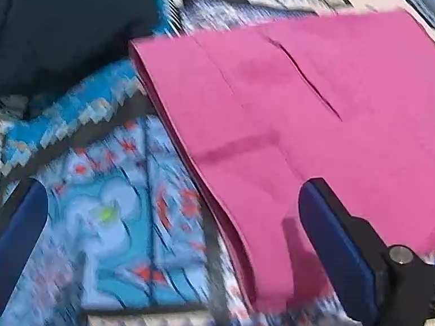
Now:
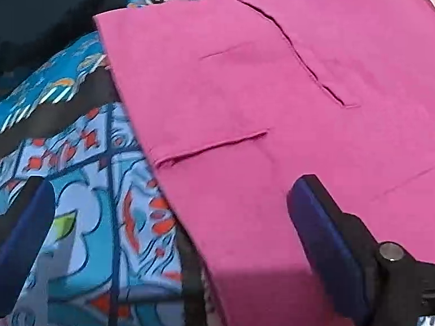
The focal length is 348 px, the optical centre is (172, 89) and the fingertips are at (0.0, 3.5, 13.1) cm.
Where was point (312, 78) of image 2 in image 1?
[317, 96]
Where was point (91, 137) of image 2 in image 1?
[129, 144]
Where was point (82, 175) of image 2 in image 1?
[122, 174]
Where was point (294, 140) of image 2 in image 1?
[301, 147]
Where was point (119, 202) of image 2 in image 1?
[154, 192]
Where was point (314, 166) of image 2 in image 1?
[319, 170]
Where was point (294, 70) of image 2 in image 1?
[302, 90]
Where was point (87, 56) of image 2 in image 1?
[117, 80]
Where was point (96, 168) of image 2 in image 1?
[134, 167]
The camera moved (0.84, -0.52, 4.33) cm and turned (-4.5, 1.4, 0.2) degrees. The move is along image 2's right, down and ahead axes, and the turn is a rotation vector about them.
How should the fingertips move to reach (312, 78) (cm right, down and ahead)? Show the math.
In image 1: (317, 96)
Lens distortion: too large to triangulate
Depth by eye ≈ 17.0 cm
Right of the camera ≈ 7.2 cm
Down from the camera ≈ -0.6 cm
From the fingertips = (right, down, depth) − fingertips = (7.2, -0.6, 17.0) − (0.0, 3.5, 13.1) = (7.2, -4.1, 3.9) cm
Is that point where the fingertips would close? no
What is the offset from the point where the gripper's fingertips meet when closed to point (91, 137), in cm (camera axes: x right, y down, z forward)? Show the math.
In image 1: (129, 144)
Lens distortion: too large to triangulate
Depth by eye ≈ 16.5 cm
Right of the camera = (x − centre x) × depth / focal length = (91 − 172) × 16.5 / 348 = -3.8 cm
Down from the camera = (y − centre y) × depth / focal length = (137 − 89) × 16.5 / 348 = 2.3 cm
From the fingertips = (right, down, depth) − fingertips = (-3.8, 2.3, 16.5) − (0.0, 3.5, 13.1) = (-3.8, -1.2, 3.4) cm
Is that point where the fingertips would close? no
